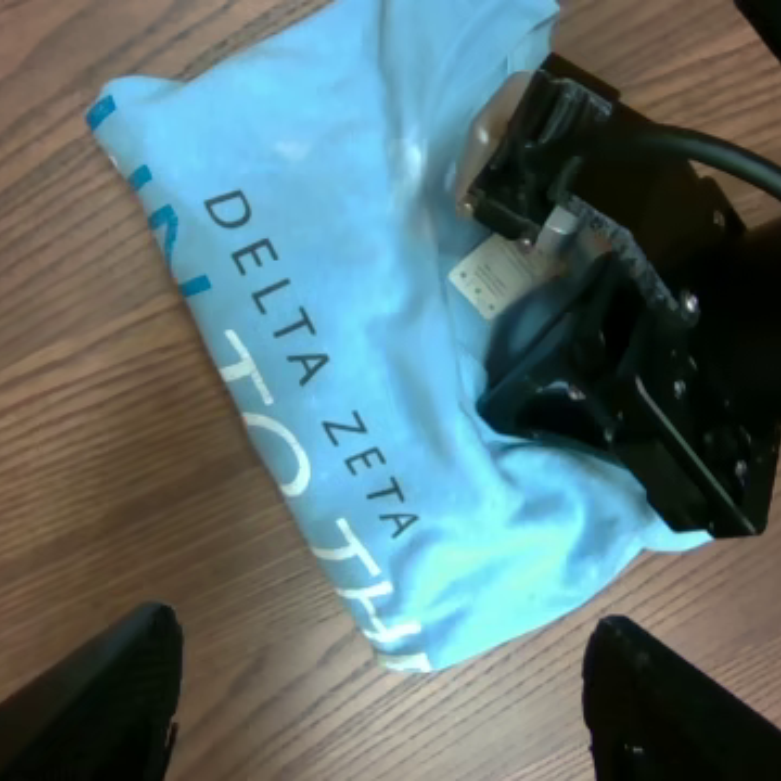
So in this frame, is the light blue T-shirt near column 341, row 283 off to the left or the right of the gripper?
Answer: left
Is the small white tag near column 493, row 276 to the right of the fingers? True or false?
Answer: true
